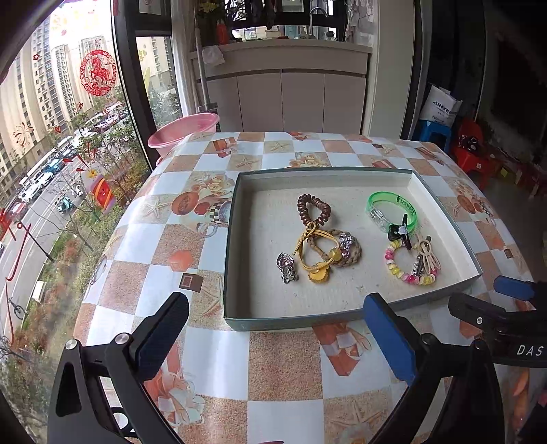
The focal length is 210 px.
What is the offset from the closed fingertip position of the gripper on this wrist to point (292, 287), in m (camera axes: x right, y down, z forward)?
(0.017, 0.019, 0.076)

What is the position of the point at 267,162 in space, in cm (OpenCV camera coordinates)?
(-1.6, -13.3, 37.5)

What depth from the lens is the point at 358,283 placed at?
0.668 feet

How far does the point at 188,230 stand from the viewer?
258 mm

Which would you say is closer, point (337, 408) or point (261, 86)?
point (337, 408)

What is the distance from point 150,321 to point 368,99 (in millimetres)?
1585

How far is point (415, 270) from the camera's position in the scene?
0.203 metres

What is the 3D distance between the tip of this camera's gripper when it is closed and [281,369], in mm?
87

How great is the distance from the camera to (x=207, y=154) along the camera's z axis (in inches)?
15.56

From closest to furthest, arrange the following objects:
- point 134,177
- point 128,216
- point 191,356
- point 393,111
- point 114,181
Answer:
point 191,356 < point 128,216 < point 114,181 < point 134,177 < point 393,111

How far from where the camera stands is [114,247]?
23.3cm

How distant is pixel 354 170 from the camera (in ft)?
0.975

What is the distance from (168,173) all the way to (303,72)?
1.227 metres

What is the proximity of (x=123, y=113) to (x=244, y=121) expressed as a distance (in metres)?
0.845

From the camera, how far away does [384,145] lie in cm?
42.8

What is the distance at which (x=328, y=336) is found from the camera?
0.173 meters

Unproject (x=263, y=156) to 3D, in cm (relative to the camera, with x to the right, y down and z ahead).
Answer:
(-2.4, -15.1, 39.3)

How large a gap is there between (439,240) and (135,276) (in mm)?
403

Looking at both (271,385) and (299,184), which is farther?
(299,184)

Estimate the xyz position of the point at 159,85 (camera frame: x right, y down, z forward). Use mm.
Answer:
(-752, -955, 957)

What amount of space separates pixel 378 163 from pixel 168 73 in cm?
149.5

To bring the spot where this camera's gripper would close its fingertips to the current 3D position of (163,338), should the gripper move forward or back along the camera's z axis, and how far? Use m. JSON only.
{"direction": "back", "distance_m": 0.055}

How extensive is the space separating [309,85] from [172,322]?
1482 millimetres

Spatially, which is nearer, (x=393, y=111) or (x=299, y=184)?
(x=299, y=184)

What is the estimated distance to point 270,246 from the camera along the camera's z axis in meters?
0.243

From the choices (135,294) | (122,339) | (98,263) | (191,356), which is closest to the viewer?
(122,339)

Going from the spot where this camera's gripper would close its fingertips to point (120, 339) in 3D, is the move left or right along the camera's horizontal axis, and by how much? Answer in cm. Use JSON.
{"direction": "left", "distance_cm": 6.2}
